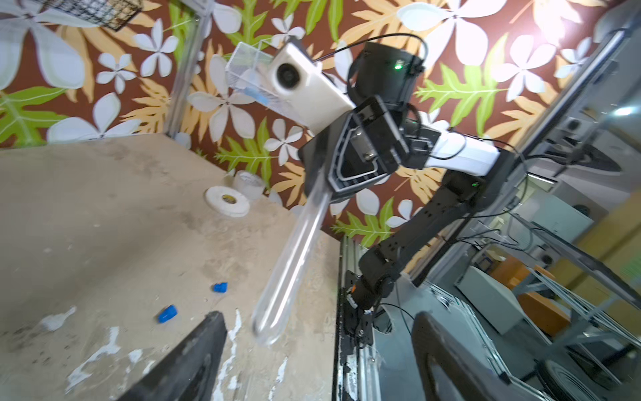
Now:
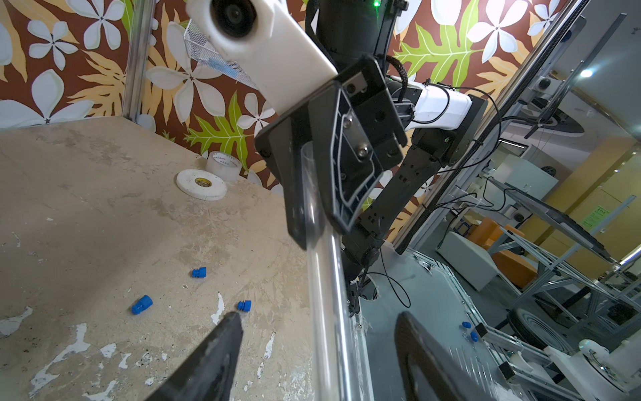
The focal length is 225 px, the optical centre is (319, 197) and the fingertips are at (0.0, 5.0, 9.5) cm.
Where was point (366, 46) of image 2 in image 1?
[389, 95]
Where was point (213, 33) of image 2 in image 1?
[275, 86]
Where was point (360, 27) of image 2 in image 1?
[385, 81]
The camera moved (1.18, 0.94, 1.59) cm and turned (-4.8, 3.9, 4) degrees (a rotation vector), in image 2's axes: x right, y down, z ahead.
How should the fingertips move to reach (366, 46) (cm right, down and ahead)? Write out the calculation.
In image 1: (389, 95)
Lens distortion: small, but non-square pixels can throw off triangulation
Estimated depth ~ 19.4 cm
Right of the camera ~ 4.0 cm
Down from the camera ~ -12.2 cm
Offset = (right, down, depth) - fingertips = (4.0, -12.2, 19.4) - (0.0, 5.0, 9.5) = (4.0, -17.2, 9.9) cm
Between the fingers? no
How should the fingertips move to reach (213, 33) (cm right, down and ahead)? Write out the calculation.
In image 1: (275, 86)
Lens distortion: small
Corrected for the turn = (275, 86) rotated by (4.8, -3.9, -4) degrees = (248, 63)
Disparity in x = 248 - 213 = 35 px
Pixels from centre = 248 - 319 = -71 px
Depth = (focal length * move right - pixels from centre * move ahead) / disparity = (225 * 1.18 - (-71) * 1.59) / 35 = (265.5 - (-112.89)) / 35 = 378.39 / 35 = 10.8 cm
Right of the camera ~ -5.1 cm
Down from the camera ~ -7.4 cm
Offset = (right, down, depth) - fingertips = (-5.1, -7.4, 10.8) - (0.0, 5.0, 9.5) = (-5.1, -12.4, 1.3) cm
Between the fingers? no
